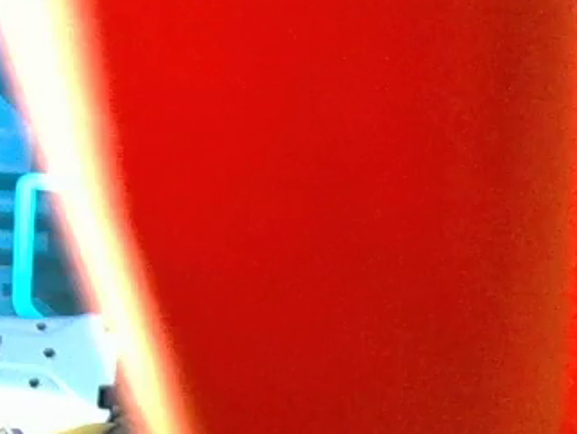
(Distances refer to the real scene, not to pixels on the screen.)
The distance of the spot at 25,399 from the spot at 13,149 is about 367 mm.
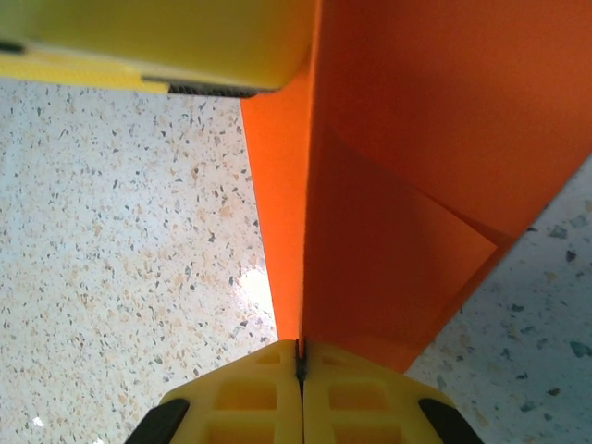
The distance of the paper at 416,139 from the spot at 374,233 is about 27 mm.
